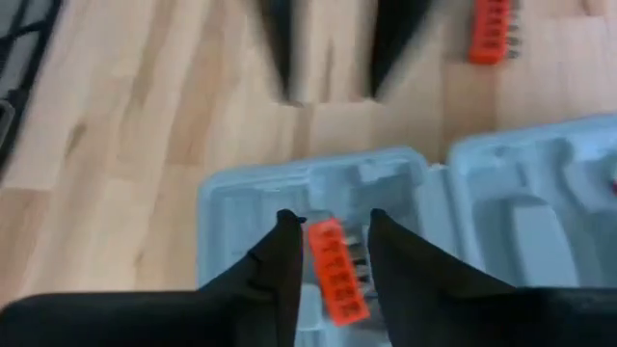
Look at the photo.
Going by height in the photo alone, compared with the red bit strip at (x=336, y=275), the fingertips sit higher.
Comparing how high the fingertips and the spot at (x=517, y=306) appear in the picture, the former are higher.
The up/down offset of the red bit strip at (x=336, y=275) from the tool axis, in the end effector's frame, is 4.3 cm down.
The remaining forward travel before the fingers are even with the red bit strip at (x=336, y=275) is 2.9 cm.
